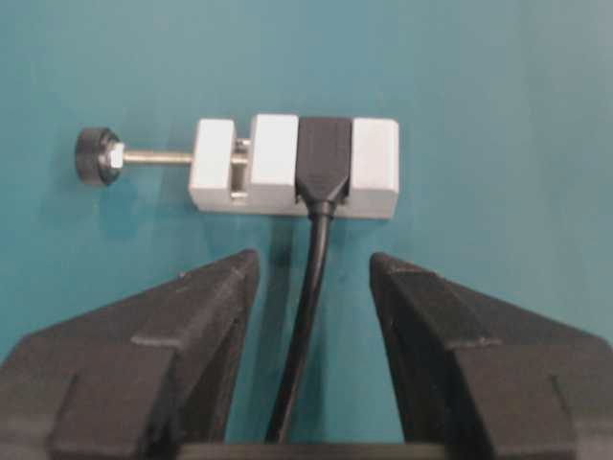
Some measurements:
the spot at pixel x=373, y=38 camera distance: 22.6 cm.
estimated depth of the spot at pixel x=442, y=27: 22.8 cm.
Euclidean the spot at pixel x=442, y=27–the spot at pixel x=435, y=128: 4.6 cm.
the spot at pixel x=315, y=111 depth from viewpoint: 21.3 cm.
